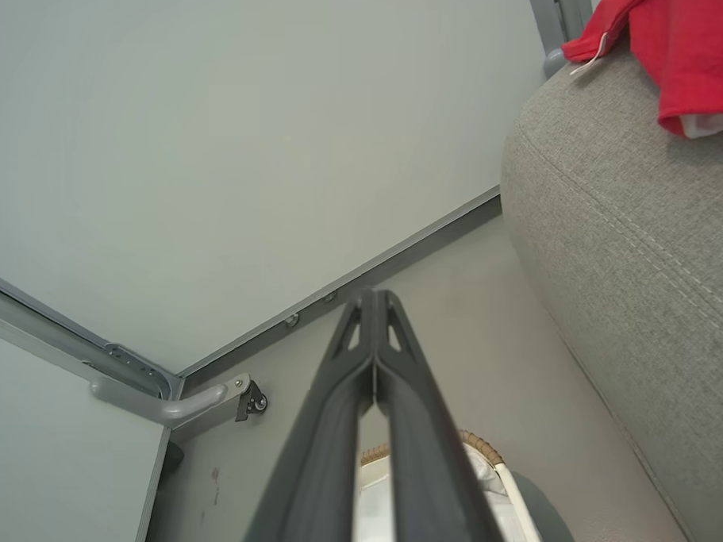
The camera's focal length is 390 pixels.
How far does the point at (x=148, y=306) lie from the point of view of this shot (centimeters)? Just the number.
74.8
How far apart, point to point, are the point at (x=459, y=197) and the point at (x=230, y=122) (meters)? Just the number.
0.397
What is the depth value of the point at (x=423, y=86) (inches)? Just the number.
22.2
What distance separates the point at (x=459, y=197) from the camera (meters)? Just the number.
0.689
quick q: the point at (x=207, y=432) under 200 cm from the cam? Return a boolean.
true
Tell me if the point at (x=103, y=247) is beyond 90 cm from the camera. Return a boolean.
false
